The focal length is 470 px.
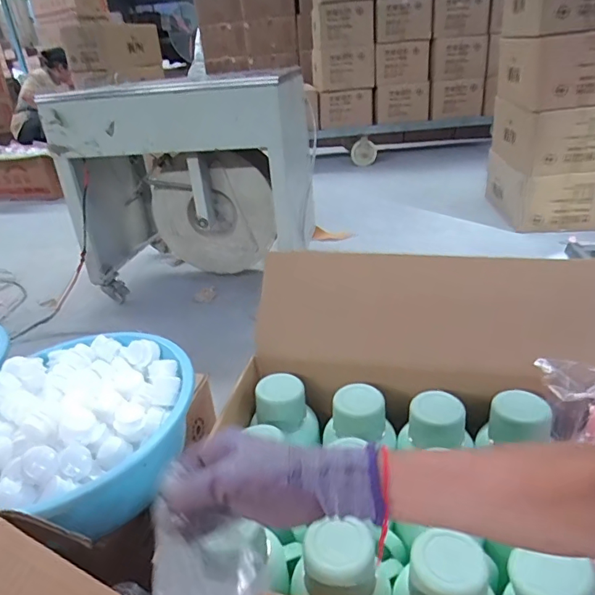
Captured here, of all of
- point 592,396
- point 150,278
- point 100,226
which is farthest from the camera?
point 150,278

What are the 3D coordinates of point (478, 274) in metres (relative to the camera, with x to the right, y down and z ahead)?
(0.329, -0.043, 0.852)

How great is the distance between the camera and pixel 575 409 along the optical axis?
753mm

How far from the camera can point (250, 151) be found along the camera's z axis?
151.5 centimetres

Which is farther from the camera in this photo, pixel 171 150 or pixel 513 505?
pixel 171 150

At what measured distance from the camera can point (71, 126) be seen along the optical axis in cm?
141.6

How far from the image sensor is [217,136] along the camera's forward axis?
1455 millimetres

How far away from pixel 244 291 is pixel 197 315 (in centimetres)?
19.3

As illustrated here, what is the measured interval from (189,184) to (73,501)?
1.25 meters

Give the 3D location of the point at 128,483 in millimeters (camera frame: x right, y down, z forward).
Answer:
(-215, 235, 599)

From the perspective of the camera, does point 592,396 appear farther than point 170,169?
No

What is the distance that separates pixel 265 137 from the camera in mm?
1443

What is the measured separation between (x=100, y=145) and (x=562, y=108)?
65.91 inches

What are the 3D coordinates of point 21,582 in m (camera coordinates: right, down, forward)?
(-0.208, 0.214, 0.359)

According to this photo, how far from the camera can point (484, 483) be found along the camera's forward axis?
1.115ft

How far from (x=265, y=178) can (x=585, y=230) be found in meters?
1.43

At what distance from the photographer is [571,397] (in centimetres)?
71.0

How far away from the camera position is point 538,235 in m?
2.09

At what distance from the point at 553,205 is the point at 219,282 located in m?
1.45

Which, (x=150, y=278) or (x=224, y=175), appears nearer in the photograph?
(x=224, y=175)

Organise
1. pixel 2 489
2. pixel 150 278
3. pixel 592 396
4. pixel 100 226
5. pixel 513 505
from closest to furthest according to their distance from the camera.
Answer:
pixel 513 505 < pixel 2 489 < pixel 592 396 < pixel 100 226 < pixel 150 278

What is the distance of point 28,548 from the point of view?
14.75 inches

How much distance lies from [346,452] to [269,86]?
3.675 ft
